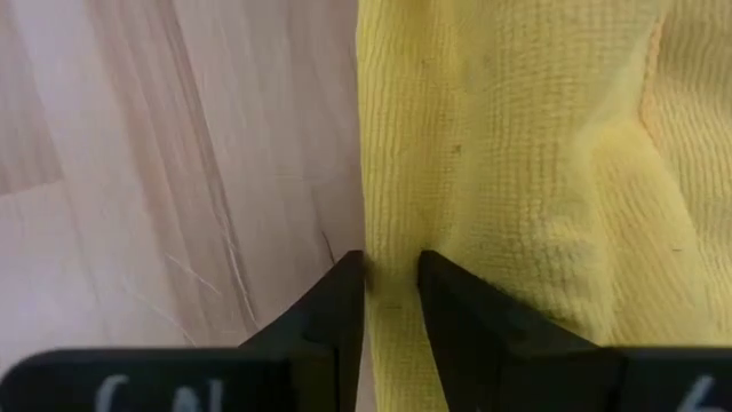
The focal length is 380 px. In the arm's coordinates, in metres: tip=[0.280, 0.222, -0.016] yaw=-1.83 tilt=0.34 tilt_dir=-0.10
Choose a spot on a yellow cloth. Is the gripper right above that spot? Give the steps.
Yellow cloth: at (544, 104)
Spot straight below the gripper: (403, 270)
Gap right in the image ≈ 0.029 m
Gap up in the image ≈ 0.041 m
Image right, in the arm's axes = (cos(yaw), sin(yaw)) = (cos(-1.83), sin(-1.83)) = (-0.256, -0.967)
Image up, in the arm's axes = (-sin(yaw), cos(yaw)) = (0.967, -0.256)
Move = gap right × image right + gap up × image up = 0.029 × (-0.256, -0.967) + 0.041 × (0.967, -0.256) = (0.032, -0.039) m
Goal = tip + move = (0.280, 0.222) + (0.032, -0.039) = (0.312, 0.183) m
Length of the move = √(0.032² + (-0.039)²) = 0.050 m
Lined up (within 0.02 m)? 0.050 ≥ 0.02, so no
